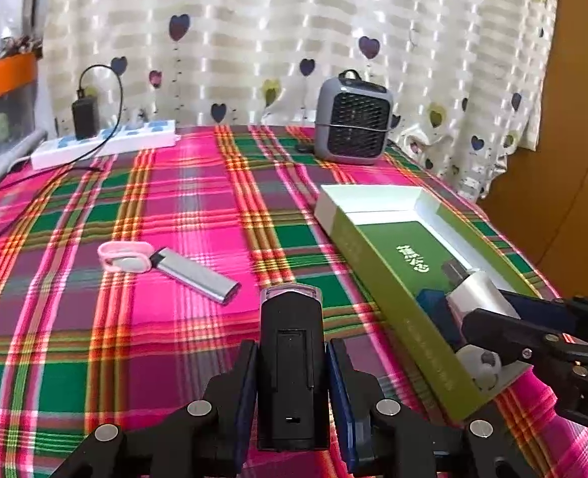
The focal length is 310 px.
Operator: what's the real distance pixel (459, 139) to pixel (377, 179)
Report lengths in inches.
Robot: Approximately 26.1 in
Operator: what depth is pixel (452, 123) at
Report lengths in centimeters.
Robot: Approximately 78.8 cm
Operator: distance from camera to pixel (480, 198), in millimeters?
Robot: Approximately 1036 mm
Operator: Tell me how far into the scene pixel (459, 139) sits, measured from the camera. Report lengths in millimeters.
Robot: Approximately 894 mm
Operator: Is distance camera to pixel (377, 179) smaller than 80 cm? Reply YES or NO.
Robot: YES
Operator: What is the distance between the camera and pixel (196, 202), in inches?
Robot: Approximately 12.8 in
